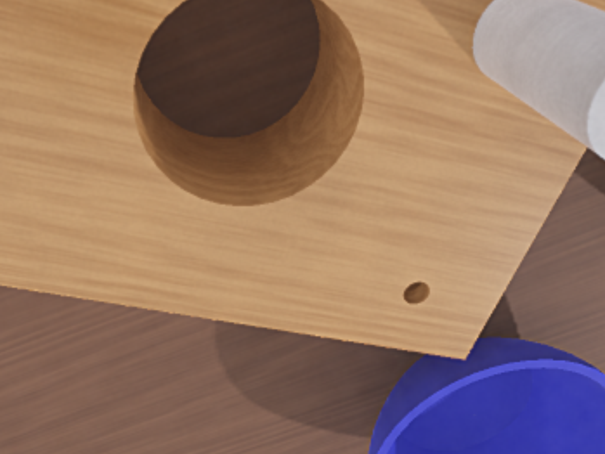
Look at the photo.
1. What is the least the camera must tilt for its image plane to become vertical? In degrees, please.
58
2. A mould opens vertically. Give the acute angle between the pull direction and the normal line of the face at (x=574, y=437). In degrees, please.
64
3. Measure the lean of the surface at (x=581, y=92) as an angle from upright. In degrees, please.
0
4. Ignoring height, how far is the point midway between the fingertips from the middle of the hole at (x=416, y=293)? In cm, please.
8
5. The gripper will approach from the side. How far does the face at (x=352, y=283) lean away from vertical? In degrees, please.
90
